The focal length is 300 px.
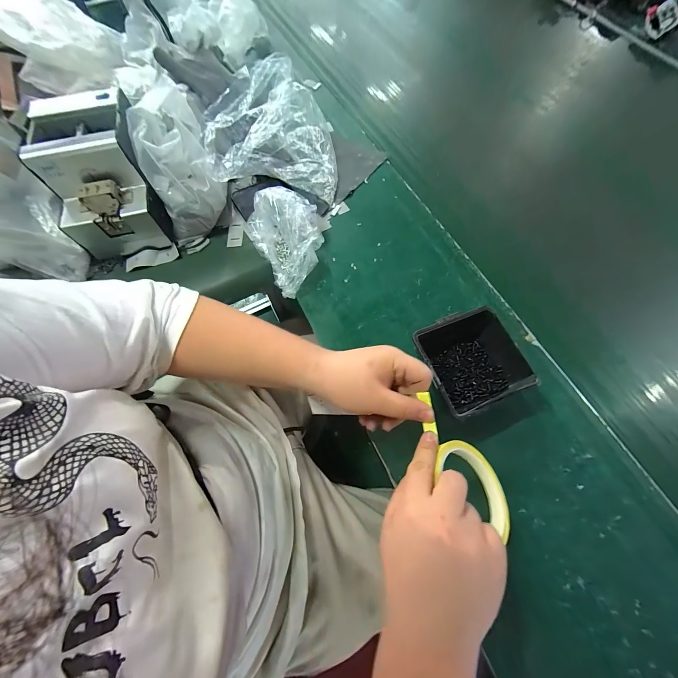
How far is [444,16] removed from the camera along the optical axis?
0.971 m

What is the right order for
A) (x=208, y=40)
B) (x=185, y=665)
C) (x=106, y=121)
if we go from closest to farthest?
(x=185, y=665)
(x=106, y=121)
(x=208, y=40)

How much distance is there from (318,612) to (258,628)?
103 mm

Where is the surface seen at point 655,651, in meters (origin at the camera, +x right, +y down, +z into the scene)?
(0.330, 0.325, 0.308)

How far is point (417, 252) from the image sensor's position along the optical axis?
19.89 inches

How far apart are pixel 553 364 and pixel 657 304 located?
1.569ft

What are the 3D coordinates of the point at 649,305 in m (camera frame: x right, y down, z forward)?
(0.702, -0.075, 0.670)

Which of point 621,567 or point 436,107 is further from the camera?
point 436,107

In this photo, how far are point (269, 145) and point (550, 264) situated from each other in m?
0.678

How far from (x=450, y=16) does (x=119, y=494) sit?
1.475 m

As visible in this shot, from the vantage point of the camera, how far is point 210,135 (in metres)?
0.445

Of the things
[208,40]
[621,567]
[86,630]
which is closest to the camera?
[86,630]

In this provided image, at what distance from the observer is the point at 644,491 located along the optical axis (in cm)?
35.7

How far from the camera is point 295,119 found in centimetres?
57.3

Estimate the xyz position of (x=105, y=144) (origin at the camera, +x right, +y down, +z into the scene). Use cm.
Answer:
(-31.4, -26.2, 39.8)

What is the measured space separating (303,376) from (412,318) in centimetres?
22.4

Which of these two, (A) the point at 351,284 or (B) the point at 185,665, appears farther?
(A) the point at 351,284

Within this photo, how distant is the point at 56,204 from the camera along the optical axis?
0.436 metres

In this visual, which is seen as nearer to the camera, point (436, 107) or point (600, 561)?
point (600, 561)

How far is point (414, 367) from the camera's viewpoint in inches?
11.44

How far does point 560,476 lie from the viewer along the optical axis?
387mm

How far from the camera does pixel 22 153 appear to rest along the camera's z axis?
1.291ft

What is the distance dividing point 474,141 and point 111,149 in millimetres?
1176
